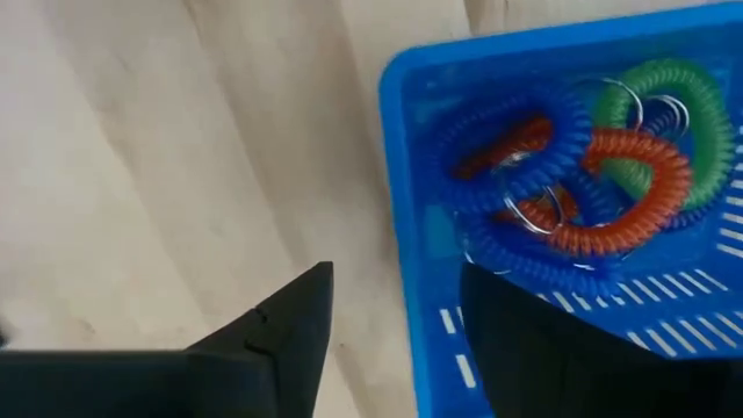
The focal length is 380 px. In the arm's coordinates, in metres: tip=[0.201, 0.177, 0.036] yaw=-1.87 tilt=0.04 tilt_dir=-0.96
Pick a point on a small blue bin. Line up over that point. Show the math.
Small blue bin: at (675, 312)
Where the gripper would land: (391, 217)
Gap right in the image ≈ 0.118 m
Gap up in the image ≈ -0.037 m
Image right, in the arm's axes = (cos(yaw), sin(yaw)) = (cos(-1.87), sin(-1.87)) = (-0.295, -0.956)
Image up, in the arm's axes = (-sin(yaw), cos(yaw)) = (0.956, -0.295)
Move = gap right × image right + gap up × image up = 0.118 × (-0.295, -0.956) + (-0.037) × (0.956, -0.295) = (-0.070, -0.102) m
Goal = tip + move = (0.201, 0.177) + (-0.070, -0.102) = (0.131, 0.075) m
Length of the move = √((-0.070)² + (-0.102)²) = 0.124 m
Lined up already (within 0.02 m)? 0.124 ≥ 0.02, so no
